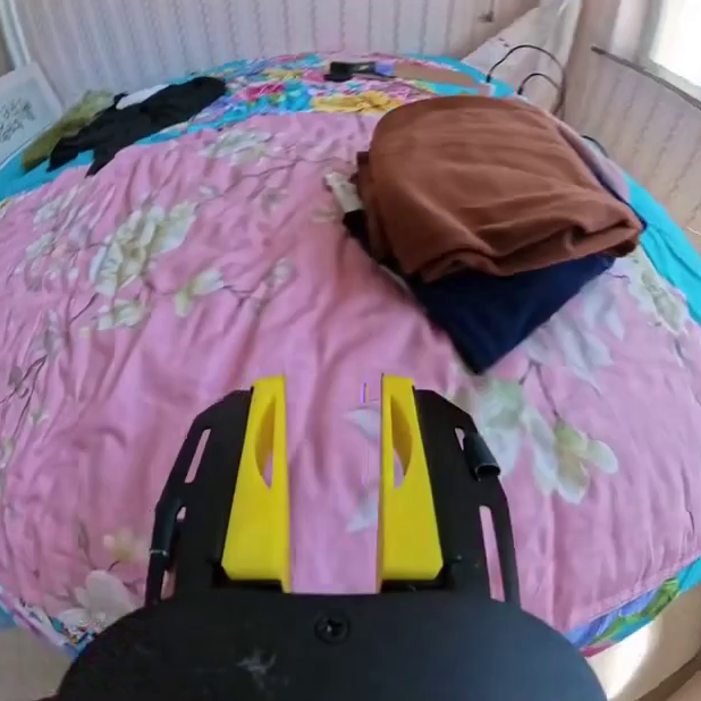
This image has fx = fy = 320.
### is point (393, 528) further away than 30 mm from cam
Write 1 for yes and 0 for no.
1

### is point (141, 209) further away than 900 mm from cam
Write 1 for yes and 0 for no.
0

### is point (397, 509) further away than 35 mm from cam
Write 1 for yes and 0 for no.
1

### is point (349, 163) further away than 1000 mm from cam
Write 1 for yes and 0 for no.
0

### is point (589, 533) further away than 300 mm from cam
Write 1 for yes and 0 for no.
0

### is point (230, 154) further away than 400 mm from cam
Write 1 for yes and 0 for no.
1

